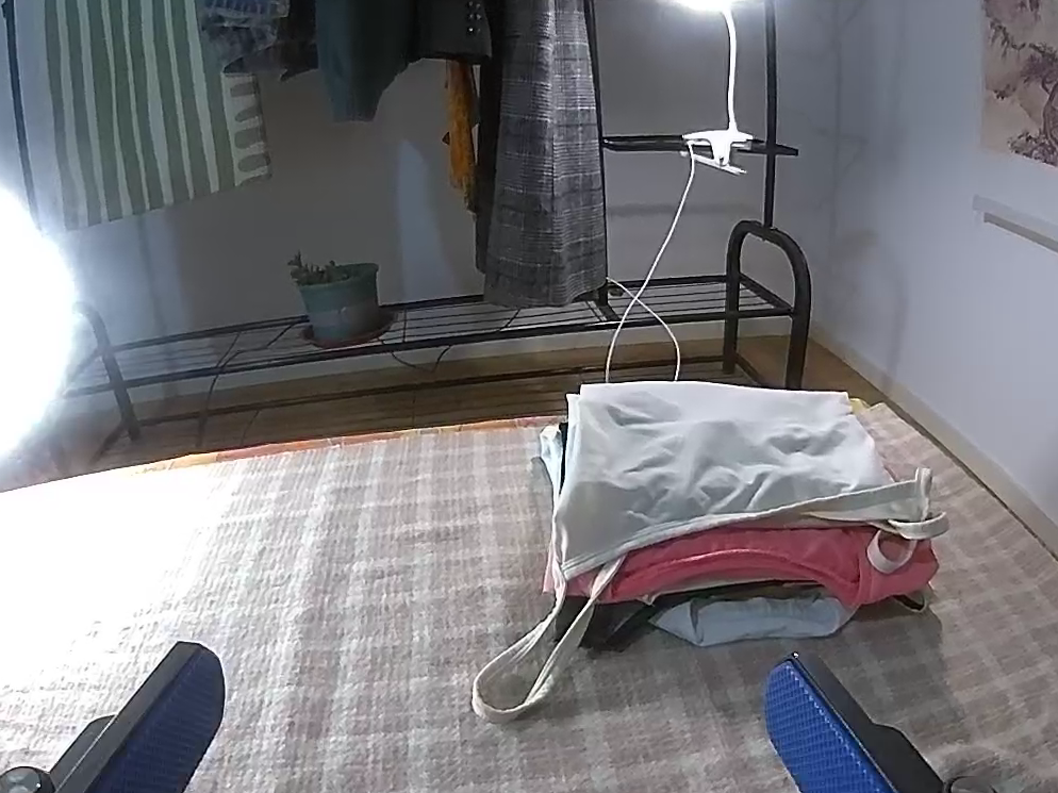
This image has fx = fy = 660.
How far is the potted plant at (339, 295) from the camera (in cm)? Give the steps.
True size ≈ 13.5 cm
Endpoints: (302, 300), (376, 291)
Size in pixels = √((376 - 302)² + (300 - 291)²) = 75 px
Depth = focal length × true size / size in pixels = 660 × 13.5 / 75 = 118.8 cm
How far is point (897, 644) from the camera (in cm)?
35.9
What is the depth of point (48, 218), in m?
1.001
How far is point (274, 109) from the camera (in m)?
1.274
